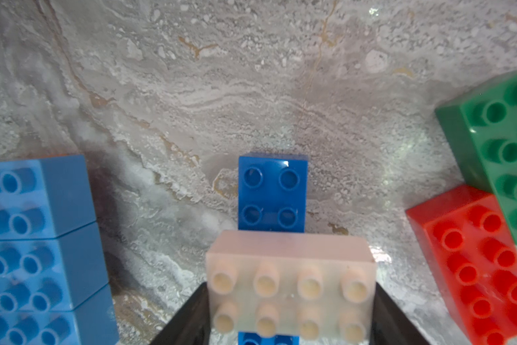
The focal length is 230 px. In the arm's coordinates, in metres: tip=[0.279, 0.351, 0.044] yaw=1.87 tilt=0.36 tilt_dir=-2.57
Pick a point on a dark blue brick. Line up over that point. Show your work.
Dark blue brick: at (271, 193)
Spot straight below the gripper: (288, 295)
Gap right in the image: about -0.009 m
Gap up in the image: about 0.038 m
Image right, in the arm's axes = (cos(yaw), sin(yaw)) = (cos(1.87), sin(1.87)) = (-0.295, 0.956)
Image up, in the arm's axes = (-sin(yaw), cos(yaw)) = (-0.956, -0.295)
Move = gap right * image right + gap up * image up = -0.009 * (-0.295, 0.956) + 0.038 * (-0.956, -0.295) = (-0.034, -0.020) m
Goal = tip + move = (0.279, 0.351) + (-0.034, -0.020) = (0.245, 0.331) m
Length of the move = sqrt((-0.034)^2 + (-0.020)^2) = 0.039 m
Lined up before moving (within 0.02 m)? 0.039 >= 0.02, so no
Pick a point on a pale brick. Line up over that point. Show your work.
Pale brick: at (290, 276)
Spot straight below the gripper: (288, 295)
Gap right in the image: about 0.002 m
Gap up in the image: about 0.014 m
Image right, in the arm's axes = (cos(yaw), sin(yaw)) = (cos(1.87), sin(1.87)) = (-0.295, 0.956)
Image up, in the arm's axes = (-sin(yaw), cos(yaw)) = (-0.956, -0.295)
Move = gap right * image right + gap up * image up = 0.002 * (-0.295, 0.956) + 0.014 * (-0.956, -0.295) = (-0.014, -0.002) m
Goal = tip + move = (0.279, 0.351) + (-0.014, -0.002) = (0.265, 0.349) m
Length of the move = sqrt((-0.014)^2 + (-0.002)^2) = 0.014 m
Lined up before moving (within 0.02 m)? 0.014 < 0.02, so yes
